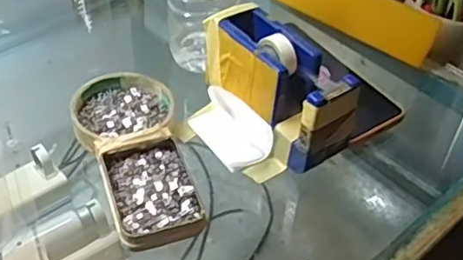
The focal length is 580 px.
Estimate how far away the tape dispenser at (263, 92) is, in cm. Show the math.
Opposite edges: (257, 7), (257, 183)
Actual size ≈ 13.8 cm
Apparent size = 183 - 7 = 176 px
Distance = focal length · actual size / apparent size = 580 · 13.8 / 176 = 45.5 cm
